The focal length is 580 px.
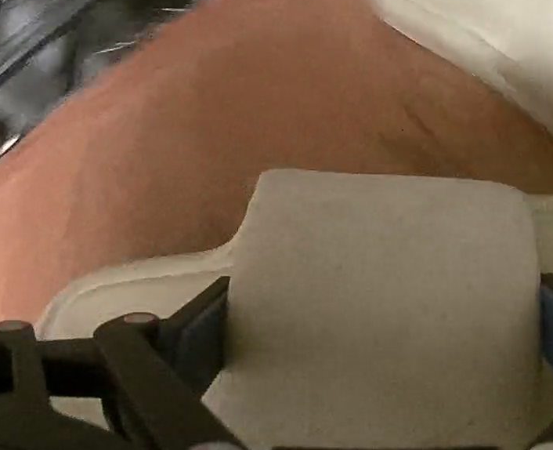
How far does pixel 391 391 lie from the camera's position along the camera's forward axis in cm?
11.8

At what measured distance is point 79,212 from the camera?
1.189 feet

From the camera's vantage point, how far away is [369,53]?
0.875ft

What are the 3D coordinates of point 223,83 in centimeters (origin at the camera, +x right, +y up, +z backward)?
(-3.1, 7.8, -32.0)

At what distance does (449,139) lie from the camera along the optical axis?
0.744 feet

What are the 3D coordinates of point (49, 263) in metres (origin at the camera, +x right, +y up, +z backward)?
(-0.150, -0.028, -0.364)

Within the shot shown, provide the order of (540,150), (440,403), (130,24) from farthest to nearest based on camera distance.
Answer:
(130,24)
(540,150)
(440,403)

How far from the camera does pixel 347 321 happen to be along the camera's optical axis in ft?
0.402

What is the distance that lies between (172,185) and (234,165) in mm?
43

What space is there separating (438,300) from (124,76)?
1.067 feet

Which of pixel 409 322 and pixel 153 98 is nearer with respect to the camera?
pixel 409 322

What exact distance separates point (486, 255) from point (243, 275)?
5.4 cm

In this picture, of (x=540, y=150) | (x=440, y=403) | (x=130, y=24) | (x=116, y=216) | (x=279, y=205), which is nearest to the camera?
(x=440, y=403)

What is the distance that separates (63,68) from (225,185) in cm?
24.7

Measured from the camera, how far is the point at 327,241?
0.425ft

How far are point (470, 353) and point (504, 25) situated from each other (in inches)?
5.90

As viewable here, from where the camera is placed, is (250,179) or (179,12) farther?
(179,12)

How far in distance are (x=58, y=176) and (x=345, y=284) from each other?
0.321 metres

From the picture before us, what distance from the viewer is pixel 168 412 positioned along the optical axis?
71mm

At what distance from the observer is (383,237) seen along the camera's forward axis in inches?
5.04

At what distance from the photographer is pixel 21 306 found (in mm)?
370

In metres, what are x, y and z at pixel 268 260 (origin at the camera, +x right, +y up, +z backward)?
(-0.002, -0.008, -0.130)

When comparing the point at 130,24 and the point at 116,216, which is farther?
the point at 130,24
